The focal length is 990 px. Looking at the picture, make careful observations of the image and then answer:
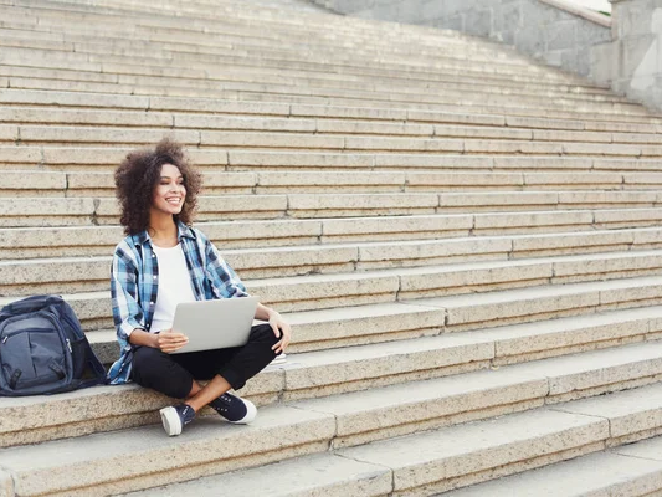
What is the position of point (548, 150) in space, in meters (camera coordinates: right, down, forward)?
(1.97, -0.89, 8.95)

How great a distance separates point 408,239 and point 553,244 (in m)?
1.20

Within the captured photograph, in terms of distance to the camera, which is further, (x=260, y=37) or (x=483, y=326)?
(x=260, y=37)

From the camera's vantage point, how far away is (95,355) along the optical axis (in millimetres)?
4371

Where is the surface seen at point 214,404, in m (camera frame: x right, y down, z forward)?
(-0.51, 0.69, 4.34)

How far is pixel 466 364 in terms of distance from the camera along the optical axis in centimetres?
547

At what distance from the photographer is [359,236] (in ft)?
21.8

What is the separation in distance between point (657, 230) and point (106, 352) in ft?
16.6

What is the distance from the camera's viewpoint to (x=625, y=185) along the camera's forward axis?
29.0 feet

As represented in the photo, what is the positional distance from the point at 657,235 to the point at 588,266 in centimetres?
128

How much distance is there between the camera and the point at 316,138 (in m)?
7.62

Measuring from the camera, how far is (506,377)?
17.6ft

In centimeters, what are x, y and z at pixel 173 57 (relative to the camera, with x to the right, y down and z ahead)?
(-144, -174, 898)

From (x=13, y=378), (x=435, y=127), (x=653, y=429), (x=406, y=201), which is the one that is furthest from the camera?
(x=435, y=127)

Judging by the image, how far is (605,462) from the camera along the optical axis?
494 cm

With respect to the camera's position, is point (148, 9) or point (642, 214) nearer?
point (642, 214)

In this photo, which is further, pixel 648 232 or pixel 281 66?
pixel 281 66

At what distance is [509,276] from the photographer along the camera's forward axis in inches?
259

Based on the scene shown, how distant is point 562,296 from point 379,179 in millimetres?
1706

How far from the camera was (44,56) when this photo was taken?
787 centimetres

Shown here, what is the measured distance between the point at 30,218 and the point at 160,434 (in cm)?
197

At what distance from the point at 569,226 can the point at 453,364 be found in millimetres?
2781

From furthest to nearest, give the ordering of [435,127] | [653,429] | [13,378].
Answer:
[435,127] > [653,429] > [13,378]
